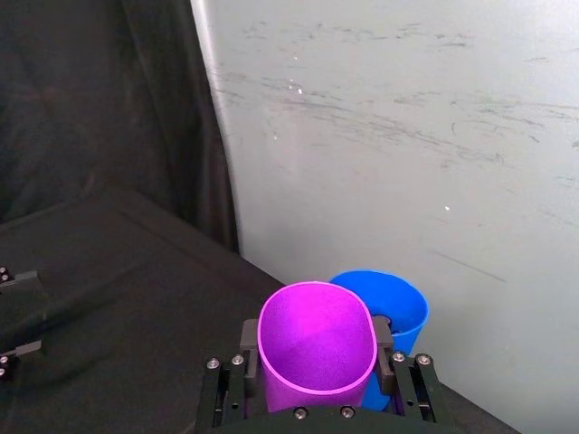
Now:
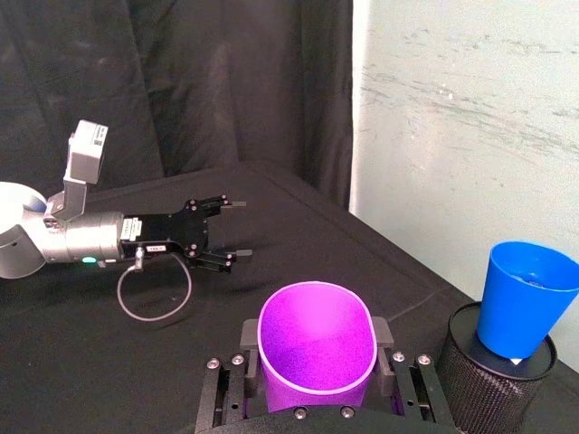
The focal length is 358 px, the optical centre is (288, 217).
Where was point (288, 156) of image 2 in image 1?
[146, 177]
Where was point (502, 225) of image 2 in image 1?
[373, 218]
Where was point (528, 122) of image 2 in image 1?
[375, 112]
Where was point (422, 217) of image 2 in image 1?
[302, 219]
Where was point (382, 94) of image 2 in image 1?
[237, 95]
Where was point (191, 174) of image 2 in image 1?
[17, 222]
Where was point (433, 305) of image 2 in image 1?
hidden
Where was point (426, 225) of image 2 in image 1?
[307, 227]
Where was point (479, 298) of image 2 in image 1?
hidden
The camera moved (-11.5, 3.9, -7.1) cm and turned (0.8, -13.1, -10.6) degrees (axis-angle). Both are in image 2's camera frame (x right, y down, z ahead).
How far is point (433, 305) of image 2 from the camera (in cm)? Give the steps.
In image 1: hidden, so can't triangulate
Depth by eye ≈ 47.1 cm
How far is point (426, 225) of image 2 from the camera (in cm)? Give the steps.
In image 1: (307, 227)
Lens distortion: small
Corrected for the turn = (307, 227) rotated by (-0.8, 13.1, 10.6) degrees = (388, 244)
Shift in x = 388 - 426 = -38 px
Pixels from centre = 388 - 288 = 100 px
Depth = (focal length × move right - pixels from centre × move ahead) / shift = (358 × (-11.5) - 100 × (-7.1)) / (-38) = (-4117 - (-710)) / (-38) = -3407 / (-38) = 89.7 cm
